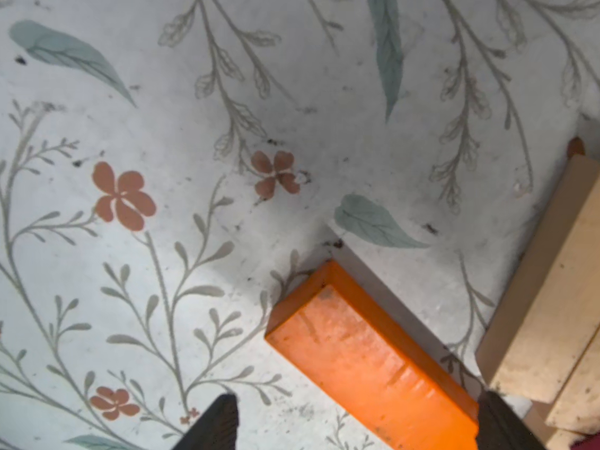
[request] Could you estimate how far the spot at pixel (330, 76) is from the camera in metres? Number only.
[reply] 0.095
[request] Determine whether the spot at pixel (7, 372) is positioned at a distance of less than 0.2 meters from the camera. True or false?
[reply] True
[request] Depth of the spot at pixel (372, 273) from the viewer in metres? Number only.
[reply] 0.116
[request] How far away does the spot at pixel (121, 123) sit from the point where this was shot in metres? Number only.
[reply] 0.107
[request] please estimate depth for the spot at pixel (566, 315)
Answer in metres. Number only.
[reply] 0.098
[request] Along the viewing direction, how far away is the spot at pixel (549, 368) in metres? Number only.
[reply] 0.106
[request] Tell me the distance from the viewpoint to the spot at pixel (132, 264). Answer in metres. Number only.
[reply] 0.123
